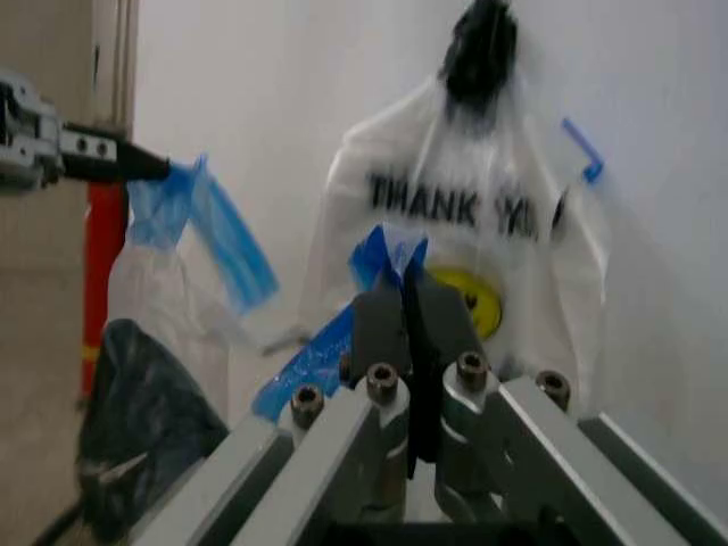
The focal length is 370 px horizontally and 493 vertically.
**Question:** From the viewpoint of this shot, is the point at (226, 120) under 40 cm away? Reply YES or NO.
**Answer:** NO

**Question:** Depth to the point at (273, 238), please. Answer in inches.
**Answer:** 25.9 in

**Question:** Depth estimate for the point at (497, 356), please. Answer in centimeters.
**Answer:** 42.0 cm

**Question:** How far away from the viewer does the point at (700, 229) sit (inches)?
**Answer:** 13.8 in

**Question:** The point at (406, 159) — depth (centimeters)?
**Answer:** 46.5 cm

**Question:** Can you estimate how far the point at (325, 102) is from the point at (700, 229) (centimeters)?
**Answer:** 48.7 cm

